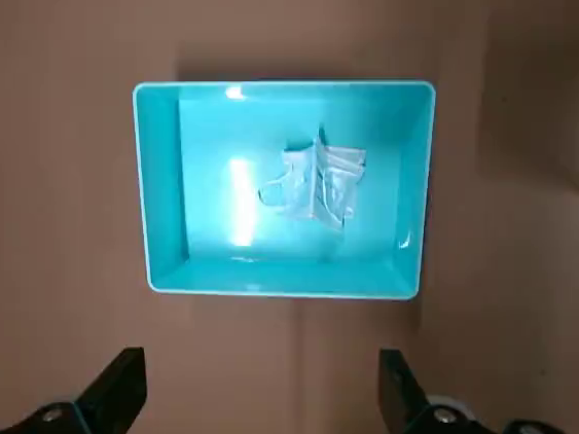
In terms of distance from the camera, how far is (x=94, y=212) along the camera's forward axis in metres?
0.567

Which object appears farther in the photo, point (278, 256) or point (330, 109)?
point (278, 256)

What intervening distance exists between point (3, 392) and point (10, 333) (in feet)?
0.371

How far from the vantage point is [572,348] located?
22.33 inches

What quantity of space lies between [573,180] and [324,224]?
32.7cm

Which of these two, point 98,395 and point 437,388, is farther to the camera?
point 437,388

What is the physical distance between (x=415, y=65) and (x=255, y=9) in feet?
0.691

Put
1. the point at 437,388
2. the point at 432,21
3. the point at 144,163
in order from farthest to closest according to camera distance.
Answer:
the point at 437,388, the point at 432,21, the point at 144,163

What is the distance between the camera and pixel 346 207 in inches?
21.31

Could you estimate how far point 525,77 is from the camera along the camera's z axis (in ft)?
1.627

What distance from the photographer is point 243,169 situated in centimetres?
54.2

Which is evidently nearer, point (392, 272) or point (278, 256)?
point (392, 272)

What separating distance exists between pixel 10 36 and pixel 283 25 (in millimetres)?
359

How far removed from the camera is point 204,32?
50.6cm

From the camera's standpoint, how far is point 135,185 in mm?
555

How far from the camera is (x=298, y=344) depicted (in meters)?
0.593

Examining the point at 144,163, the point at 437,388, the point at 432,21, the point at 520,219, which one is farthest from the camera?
the point at 437,388

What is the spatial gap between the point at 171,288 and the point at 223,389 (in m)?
0.233

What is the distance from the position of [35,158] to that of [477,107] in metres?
0.599

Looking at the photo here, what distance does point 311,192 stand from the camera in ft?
1.714

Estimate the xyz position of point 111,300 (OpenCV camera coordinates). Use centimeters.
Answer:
(-26.9, 12.7, 59.6)

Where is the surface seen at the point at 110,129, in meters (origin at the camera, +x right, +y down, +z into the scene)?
(-0.243, -0.119, 0.540)

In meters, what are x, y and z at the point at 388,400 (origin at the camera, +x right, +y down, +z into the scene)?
(0.031, 0.058, 0.124)
